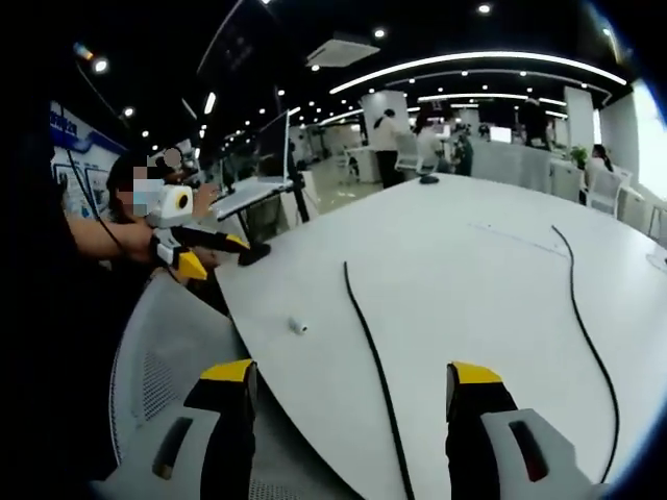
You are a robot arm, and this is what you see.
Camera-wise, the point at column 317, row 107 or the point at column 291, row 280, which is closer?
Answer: the point at column 291, row 280
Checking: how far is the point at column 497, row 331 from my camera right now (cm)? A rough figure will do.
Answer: 24 centimetres
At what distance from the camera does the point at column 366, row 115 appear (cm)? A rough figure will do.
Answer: 488 centimetres
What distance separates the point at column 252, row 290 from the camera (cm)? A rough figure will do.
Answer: 44 centimetres
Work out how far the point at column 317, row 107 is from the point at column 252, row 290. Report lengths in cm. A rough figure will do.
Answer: 593 centimetres
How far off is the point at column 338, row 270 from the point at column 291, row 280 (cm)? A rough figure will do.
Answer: 10 centimetres
